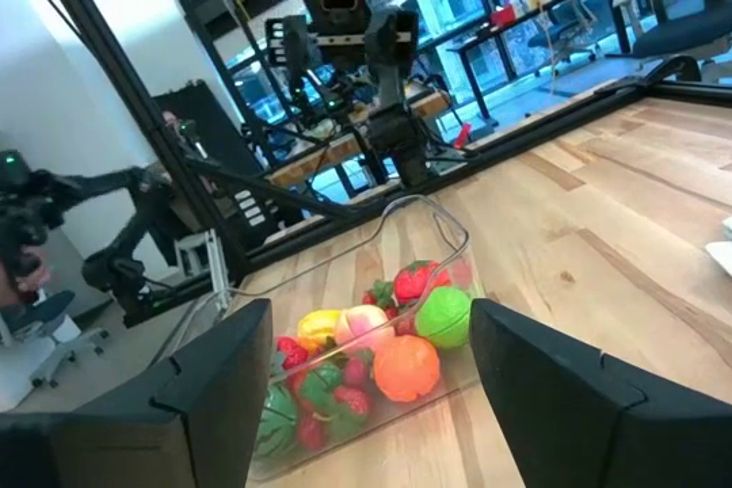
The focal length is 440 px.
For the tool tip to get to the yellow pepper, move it thirty millimetres left, one hundred forty-two millimetres down and two hundred thirty-two millimetres forward.
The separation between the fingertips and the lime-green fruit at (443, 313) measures two hundred seven millimetres.
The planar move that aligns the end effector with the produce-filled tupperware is seven millimetres left and one hundred fifty-seven millimetres down.
